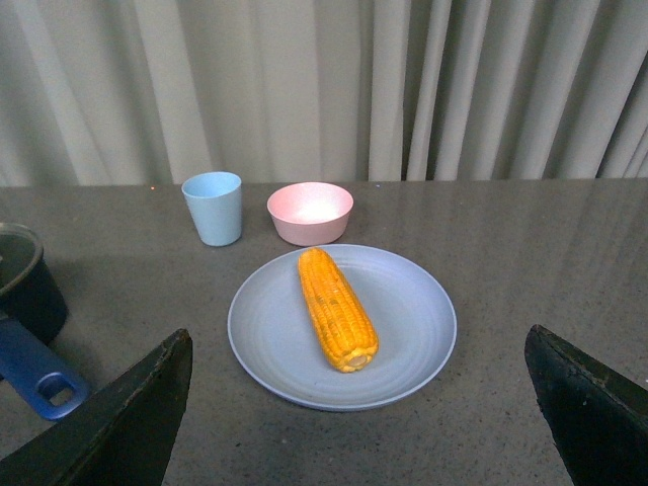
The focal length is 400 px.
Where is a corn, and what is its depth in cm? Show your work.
Location: (335, 310)
Endpoints: (311, 321), (357, 297)
Span in pixels = sqrt((357 - 311)**2 + (321 - 297)**2) = 52 px
Actual span ~ 4.9 cm
Distance from the camera = focal length * actual span / span in pixels = 400 * 4.9 / 52 = 37.7 cm
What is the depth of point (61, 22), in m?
0.56
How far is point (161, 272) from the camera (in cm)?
50.5
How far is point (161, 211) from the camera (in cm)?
63.6
